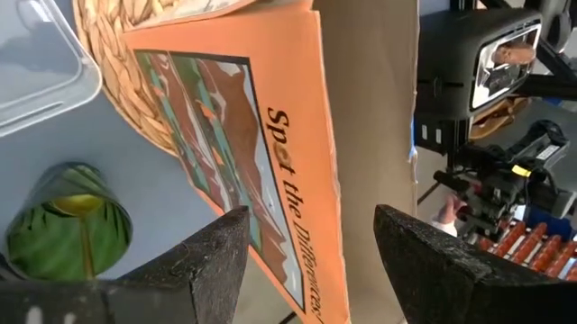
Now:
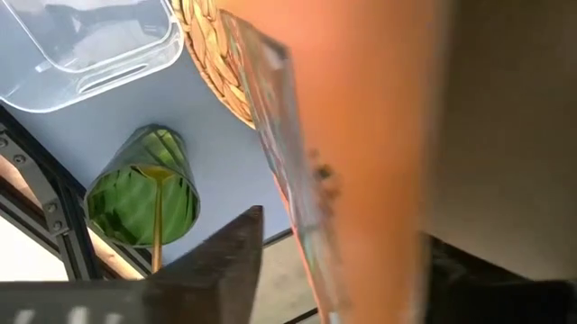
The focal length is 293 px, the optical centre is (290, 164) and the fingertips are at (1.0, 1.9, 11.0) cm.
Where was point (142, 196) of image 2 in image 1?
[62, 236]
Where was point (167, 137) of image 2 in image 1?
[87, 170]
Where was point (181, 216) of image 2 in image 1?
[113, 243]
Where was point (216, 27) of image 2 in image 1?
[128, 66]
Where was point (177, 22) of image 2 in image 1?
[88, 63]
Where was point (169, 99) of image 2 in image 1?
[84, 136]
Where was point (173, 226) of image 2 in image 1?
[105, 254]
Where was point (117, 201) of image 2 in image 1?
[34, 244]
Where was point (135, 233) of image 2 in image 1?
[61, 271]
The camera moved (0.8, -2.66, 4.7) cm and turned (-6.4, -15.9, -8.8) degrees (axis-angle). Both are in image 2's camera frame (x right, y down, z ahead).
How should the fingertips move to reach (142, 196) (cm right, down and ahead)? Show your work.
Match in image 1: (62, 236)
Lens distortion: small
Corrected for the turn = (62, 236) rotated by (6.4, 15.9, 8.8) degrees = (169, 170)
Shift in x = 169 − 142 = 27 px
Pixels from centre = 169 − 290 = -121 px
Depth = (focal length × move right − pixels from centre × move ahead) / shift = (293 × 0.8 − (-121) × 4.7) / 27 = (234.4 − (-568.7)) / 27 = 803.1 / 27 = 29.7 cm
Right of the camera = (x − centre x) × depth / focal length = (142 − 290) × 29.7 / 293 = -15.0 cm
Down from the camera = (y − centre y) × depth / focal length = (196 − 164) × 29.7 / 293 = 3.2 cm
From the fingertips = (right, down, depth) − fingertips = (-15.0, 3.2, 29.7) − (1.0, 1.9, 11.0) = (-16.0, 1.3, 18.7) cm
Would closing now pinch that exact spot? no
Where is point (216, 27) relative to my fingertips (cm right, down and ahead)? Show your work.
Match in image 1: (128, 66)
Lens distortion: small, but the parallax is too slight for a reliable depth
Estimated depth ≈ 28.2 cm
Right of the camera ≈ -7.2 cm
Down from the camera ≈ -13.4 cm
From the fingertips = (right, down, depth) − fingertips = (-7.2, -13.4, 28.2) − (1.0, 1.9, 11.0) = (-8.2, -15.3, 17.2) cm
Would closing now pinch that exact spot? no
